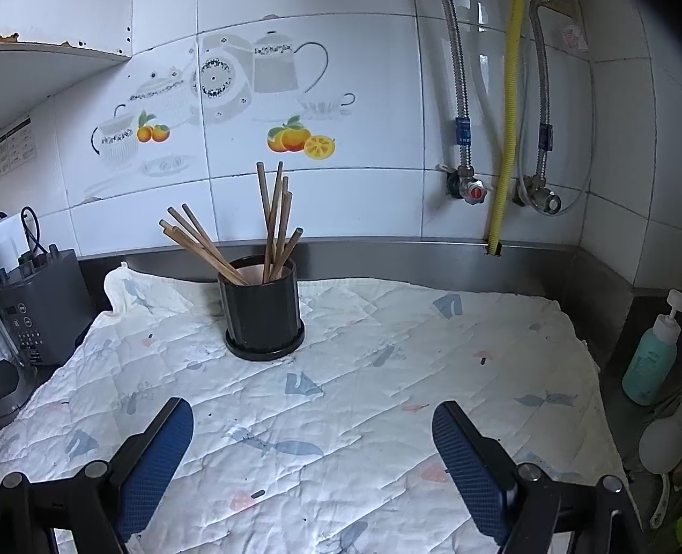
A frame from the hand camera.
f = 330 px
depth check: the cloth at pixel <335, 448> vs the holder at pixel <263, 316>, which is farther
the holder
depth from camera for the spot at pixel <536, 392>
Round it.
about 34 centimetres
Based on this photo, what's the distance between the cloth at pixel <335, 448> and the holder at pixel <263, 316>? Round it.
about 18 centimetres
Distance of the spot at pixel <93, 97> from the lens? Round it.
about 40 centimetres
